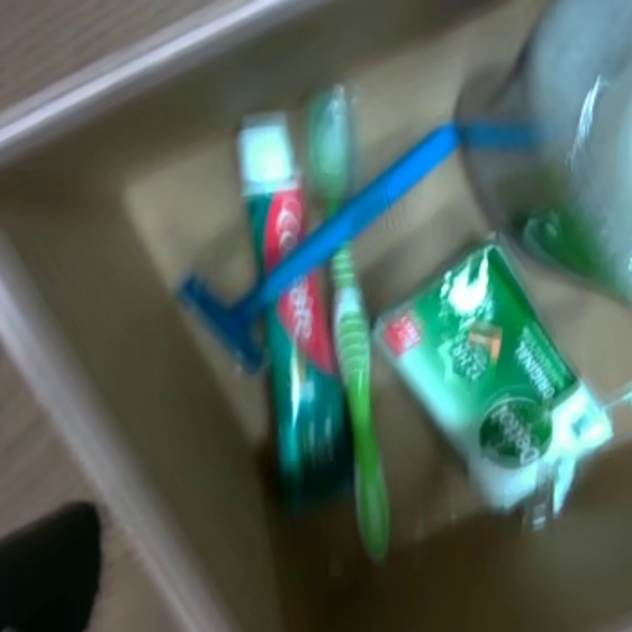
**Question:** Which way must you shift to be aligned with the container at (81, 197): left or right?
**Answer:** In this image, the container at (81, 197) sits on the gripper's left.

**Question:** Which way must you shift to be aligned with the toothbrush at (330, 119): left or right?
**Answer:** In this image, the toothbrush at (330, 119) sits on the gripper's left.

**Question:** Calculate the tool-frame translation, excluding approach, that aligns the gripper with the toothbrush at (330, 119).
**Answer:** To center the toothbrush at (330, 119) on the tool axis, the gripper moves 2.0 cm left and 4.7 cm up.

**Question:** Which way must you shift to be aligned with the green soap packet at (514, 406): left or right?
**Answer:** In this image, the green soap packet at (514, 406) sits on the gripper's right.

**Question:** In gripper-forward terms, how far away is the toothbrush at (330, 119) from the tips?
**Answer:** The gripper's remaining advance to be level with the toothbrush at (330, 119) is 14.7 cm.

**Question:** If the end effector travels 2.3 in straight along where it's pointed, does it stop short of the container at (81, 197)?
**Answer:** Yes.

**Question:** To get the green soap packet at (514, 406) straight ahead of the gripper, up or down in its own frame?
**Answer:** For pointing at the green soap packet at (514, 406), the required vertical shift in gripper coordinates is down.

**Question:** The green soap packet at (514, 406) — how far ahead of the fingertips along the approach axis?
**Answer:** Depth-wise, along the approach, the green soap packet at (514, 406) lies in front of the fingers by 10.9 cm.

